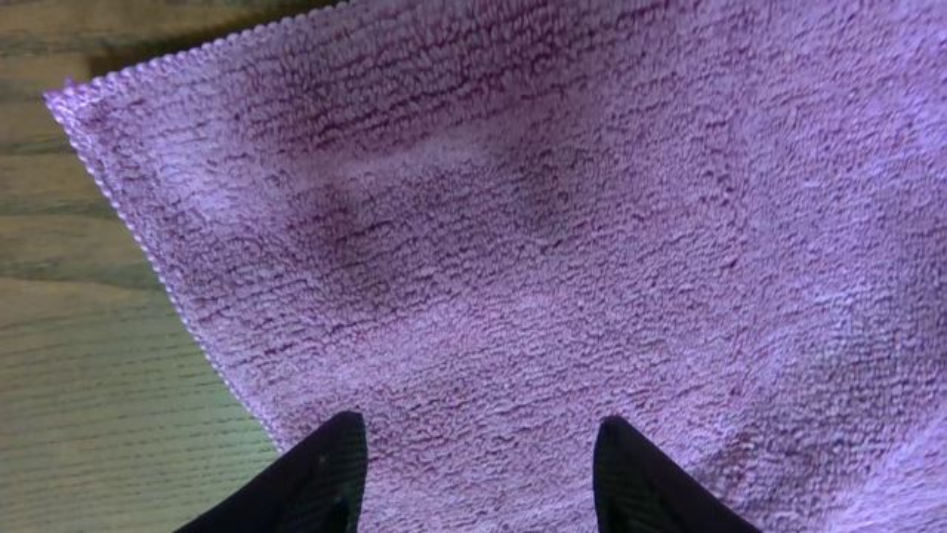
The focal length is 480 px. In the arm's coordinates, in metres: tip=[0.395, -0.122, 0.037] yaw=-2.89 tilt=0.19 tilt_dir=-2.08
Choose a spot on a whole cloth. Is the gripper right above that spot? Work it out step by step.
Whole cloth: at (514, 219)
Where the gripper would land: (452, 334)
Offset right in the picture ≈ 0.016 m
Offset up in the picture ≈ 0.034 m
Picture right, in the arm's axes = (cos(yaw), sin(yaw)) = (cos(-2.89), sin(-2.89)) = (-0.969, -0.249)
Picture up, in the arm's axes = (-sin(yaw), cos(yaw)) = (0.249, -0.969)
Move = offset right * picture right + offset up * picture up = 0.016 * (-0.969, -0.249) + 0.034 * (0.249, -0.969) = (-0.007, -0.037) m
Target = tip + move = (0.395, -0.122) + (-0.007, -0.037) = (0.388, -0.159) m
Distance to move = sqrt((-0.007)^2 + (-0.037)^2) = 0.038 m
Lined up (within 0.02 m)? 0.038 >= 0.02, so no
